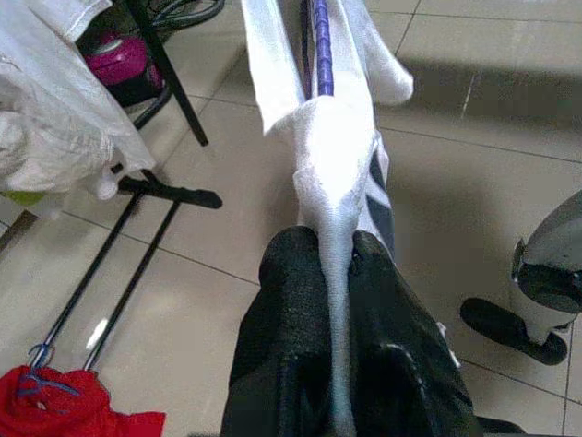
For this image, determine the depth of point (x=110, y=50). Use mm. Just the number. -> 1110
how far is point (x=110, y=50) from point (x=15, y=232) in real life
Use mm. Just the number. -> 589
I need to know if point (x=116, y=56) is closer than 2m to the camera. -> Yes
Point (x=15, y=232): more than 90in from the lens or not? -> No
